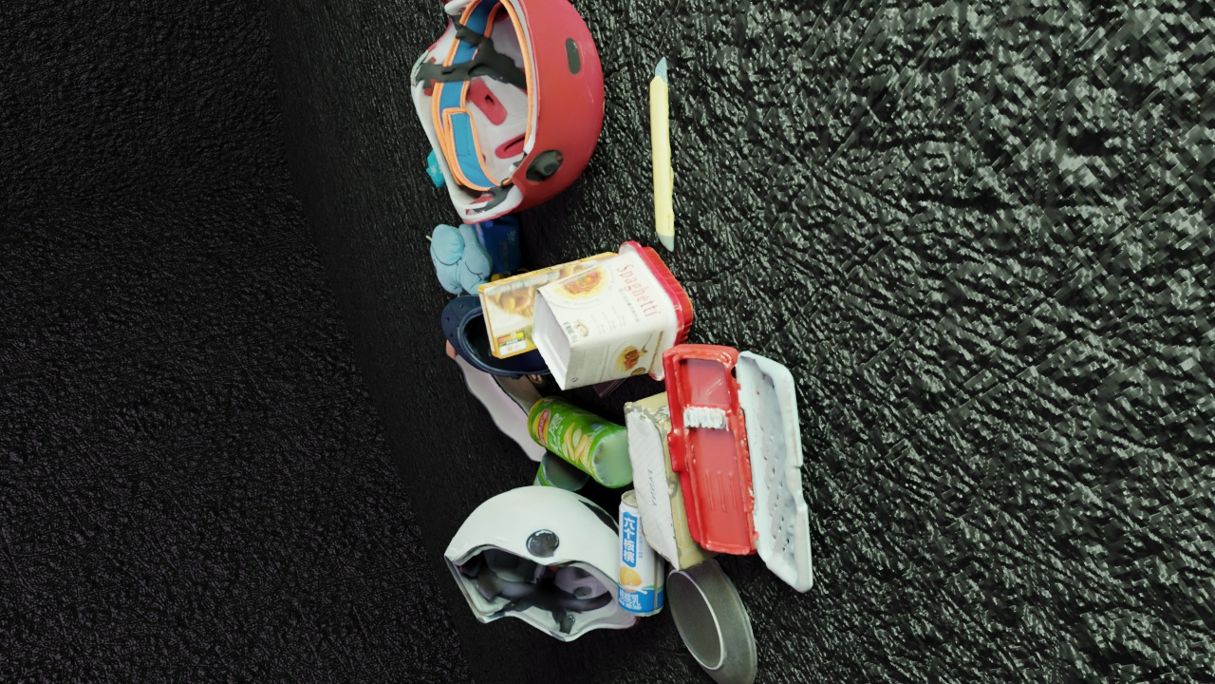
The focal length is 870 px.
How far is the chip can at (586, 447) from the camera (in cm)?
107.1
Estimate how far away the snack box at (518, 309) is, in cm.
90.6
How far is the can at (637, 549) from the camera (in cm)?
99.4
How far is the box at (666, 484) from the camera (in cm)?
87.8
